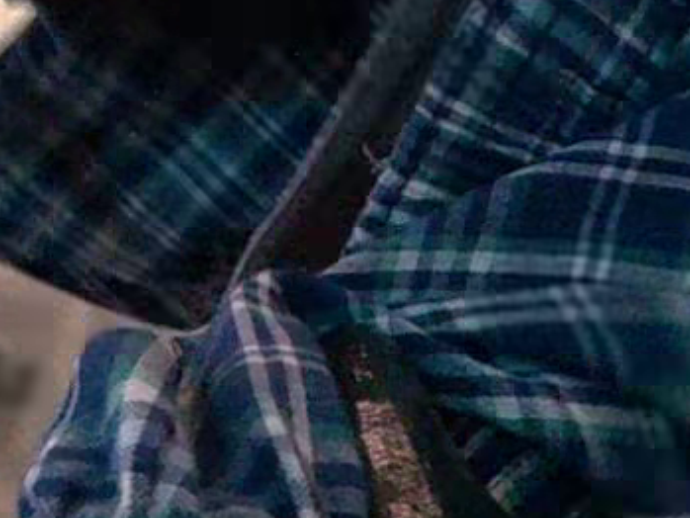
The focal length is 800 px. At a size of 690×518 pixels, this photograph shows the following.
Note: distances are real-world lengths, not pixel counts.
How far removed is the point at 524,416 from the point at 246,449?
33 millimetres

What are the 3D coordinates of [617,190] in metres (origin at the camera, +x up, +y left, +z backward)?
(0.008, -0.033, -0.103)

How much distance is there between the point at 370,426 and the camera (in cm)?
7.2

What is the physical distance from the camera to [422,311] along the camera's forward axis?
98 millimetres

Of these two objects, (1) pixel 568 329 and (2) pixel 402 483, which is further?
(1) pixel 568 329

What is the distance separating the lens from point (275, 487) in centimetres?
6.5

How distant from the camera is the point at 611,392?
3.49 inches

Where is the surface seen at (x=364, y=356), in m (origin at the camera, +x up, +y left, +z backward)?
(-0.010, -0.002, -0.080)

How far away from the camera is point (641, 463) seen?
0.284ft

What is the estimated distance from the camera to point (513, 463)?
8.6 centimetres

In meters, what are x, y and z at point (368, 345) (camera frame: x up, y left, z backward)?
(-0.009, -0.002, -0.082)

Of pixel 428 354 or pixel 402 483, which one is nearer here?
pixel 402 483

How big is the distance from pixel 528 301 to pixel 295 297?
28 mm

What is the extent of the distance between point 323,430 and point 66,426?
0.030 meters

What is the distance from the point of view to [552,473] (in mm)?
87

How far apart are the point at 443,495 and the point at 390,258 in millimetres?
49

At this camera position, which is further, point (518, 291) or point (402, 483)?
point (518, 291)

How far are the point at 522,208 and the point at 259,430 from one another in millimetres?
51

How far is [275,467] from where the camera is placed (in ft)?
0.219

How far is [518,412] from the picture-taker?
87 mm
